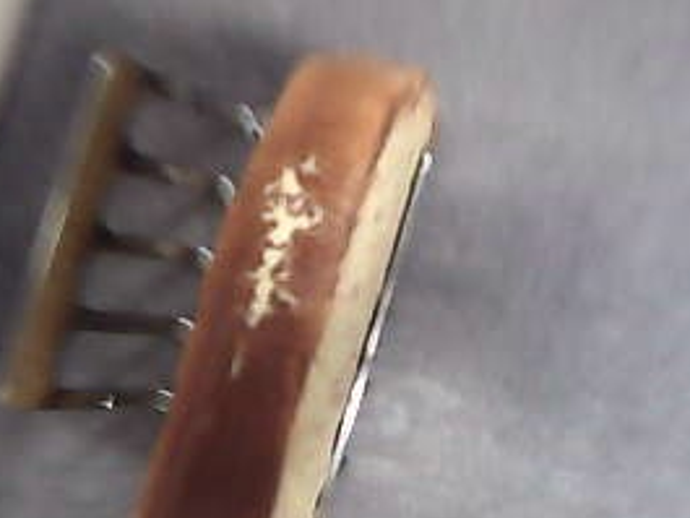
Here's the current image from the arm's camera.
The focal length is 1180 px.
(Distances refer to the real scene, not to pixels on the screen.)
1. Next, the distance between pixel (592, 3) and pixel (295, 417). Round it.
About 17 cm
2. Camera distance of pixel (592, 3)? Round it.
About 30 cm
3. For this image, determine the depth of pixel (324, 326). Round it.
About 16 cm
4. Need depth of pixel (66, 295) from the camera. Round it.
About 28 cm
5. Which one's further back, pixel (576, 454) or pixel (295, 417)?
Pixel (576, 454)
6. Would you say pixel (686, 326) sits under 10 cm away from the camera? (Y/N)
N
